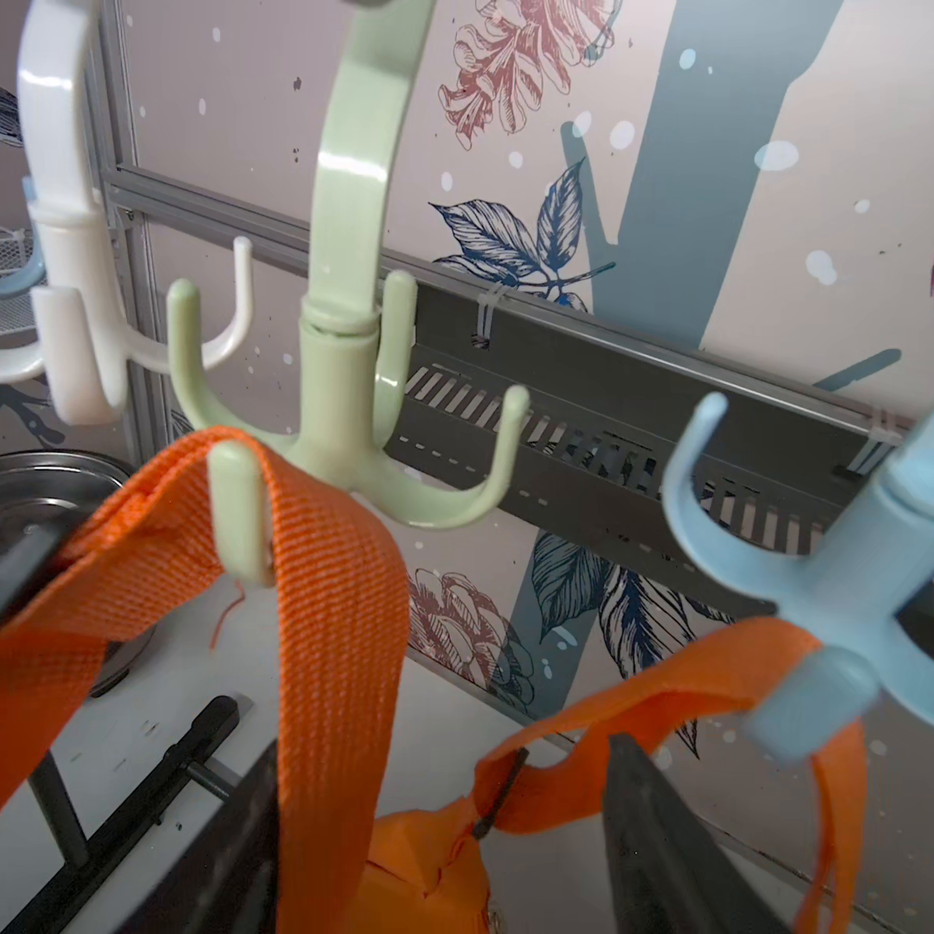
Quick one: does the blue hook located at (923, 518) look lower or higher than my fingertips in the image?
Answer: higher
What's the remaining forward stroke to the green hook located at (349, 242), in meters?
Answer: about 0.041 meters
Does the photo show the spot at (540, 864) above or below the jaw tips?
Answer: below
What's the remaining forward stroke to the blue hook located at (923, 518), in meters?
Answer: about 0.009 meters
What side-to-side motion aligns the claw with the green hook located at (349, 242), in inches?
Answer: left 0.8 inches
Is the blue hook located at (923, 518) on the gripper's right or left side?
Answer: right
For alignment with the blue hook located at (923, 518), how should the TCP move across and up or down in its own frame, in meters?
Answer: right 0.075 meters, up 0.043 meters
